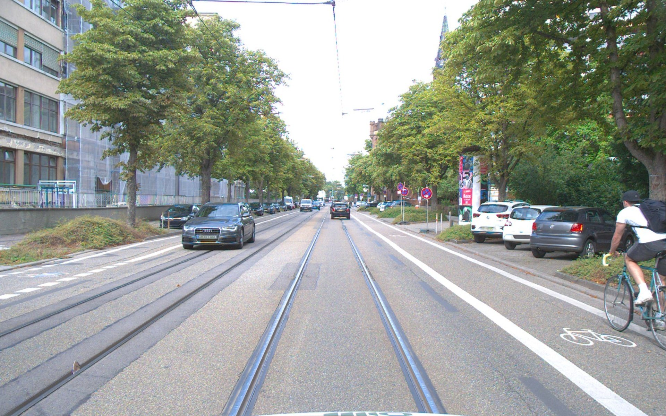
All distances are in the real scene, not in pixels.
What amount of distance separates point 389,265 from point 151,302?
6.79m

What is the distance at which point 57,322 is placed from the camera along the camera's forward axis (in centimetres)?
704

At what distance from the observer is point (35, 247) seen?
17.3 m

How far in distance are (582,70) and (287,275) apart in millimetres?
11720

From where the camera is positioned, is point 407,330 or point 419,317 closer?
point 407,330

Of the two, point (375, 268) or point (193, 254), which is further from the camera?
point (193, 254)

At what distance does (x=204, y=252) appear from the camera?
16748 mm

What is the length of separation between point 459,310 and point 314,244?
12.6 metres

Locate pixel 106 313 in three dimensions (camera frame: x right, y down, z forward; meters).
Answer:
(-3.14, 1.41, 7.58)

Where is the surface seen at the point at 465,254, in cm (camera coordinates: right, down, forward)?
(395, 149, 1739)

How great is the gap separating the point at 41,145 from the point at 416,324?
139ft

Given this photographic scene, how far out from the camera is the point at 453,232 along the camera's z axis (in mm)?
23556

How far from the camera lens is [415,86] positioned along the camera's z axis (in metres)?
45.6

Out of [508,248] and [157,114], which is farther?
[157,114]

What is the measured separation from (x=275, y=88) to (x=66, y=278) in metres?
27.1

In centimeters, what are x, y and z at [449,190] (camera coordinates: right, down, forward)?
(1167, -139, 5892)

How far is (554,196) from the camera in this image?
3370cm

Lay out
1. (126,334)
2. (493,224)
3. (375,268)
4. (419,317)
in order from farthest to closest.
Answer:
(493,224)
(375,268)
(419,317)
(126,334)

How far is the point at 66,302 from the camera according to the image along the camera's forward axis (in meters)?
8.29

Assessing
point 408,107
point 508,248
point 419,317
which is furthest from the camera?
point 408,107

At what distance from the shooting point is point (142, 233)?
23.8 m

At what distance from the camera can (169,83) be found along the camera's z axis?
78.7ft

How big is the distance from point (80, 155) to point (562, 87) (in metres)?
38.7
